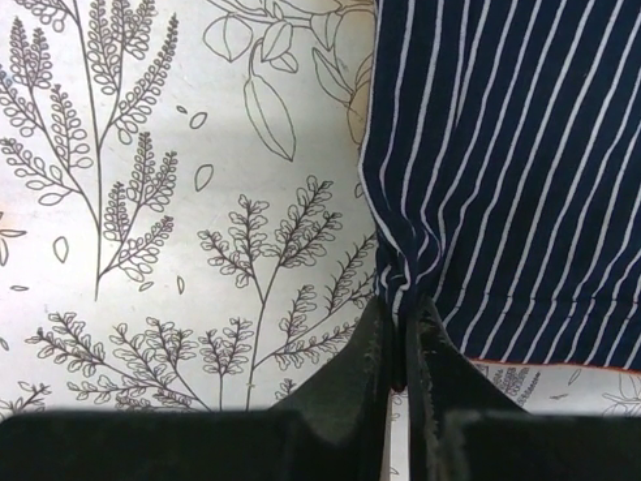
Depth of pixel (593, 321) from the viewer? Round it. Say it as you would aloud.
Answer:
Sixteen centimetres
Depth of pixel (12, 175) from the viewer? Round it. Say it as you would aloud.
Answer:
Thirteen centimetres
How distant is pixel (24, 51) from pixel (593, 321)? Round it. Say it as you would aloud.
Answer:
Sixteen centimetres
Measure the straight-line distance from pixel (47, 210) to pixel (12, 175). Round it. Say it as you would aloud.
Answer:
One centimetre
